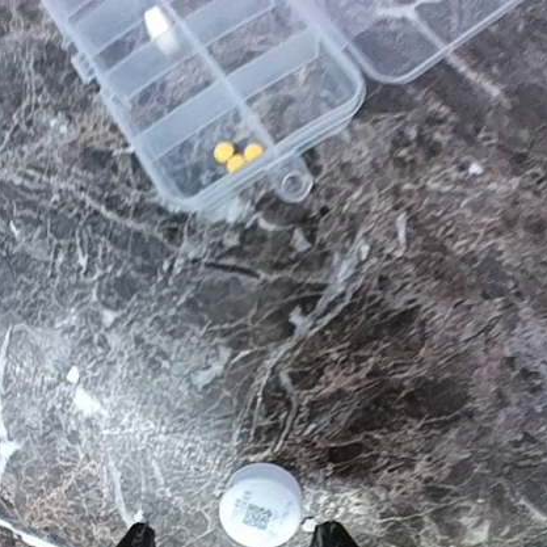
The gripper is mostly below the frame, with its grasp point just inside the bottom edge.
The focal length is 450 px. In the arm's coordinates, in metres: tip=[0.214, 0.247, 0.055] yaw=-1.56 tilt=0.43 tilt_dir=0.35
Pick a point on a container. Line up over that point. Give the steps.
Container: pixel (196, 75)
Going straight down, the gripper lands at: (253, 486)
Gap right in the image ≈ -0.018 m
Gap up in the image ≈ 0.127 m
Image right, in the arm's axes = (cos(yaw), sin(yaw)) = (cos(-1.56), sin(-1.56)) = (0.011, -1.000)
Image up, in the arm's axes = (-sin(yaw), cos(yaw)) = (1.000, 0.011)
Move = gap right * image right + gap up * image up = -0.018 * (0.011, -1.000) + 0.127 * (1.000, 0.011) = (0.127, 0.019) m
Target = tip + move = (0.214, 0.247) + (0.127, 0.019) = (0.341, 0.266) m
Length of the move = sqrt(0.127^2 + 0.019^2) = 0.128 m
Already lined up (within 0.02 m)? 0.128 >= 0.02, so no
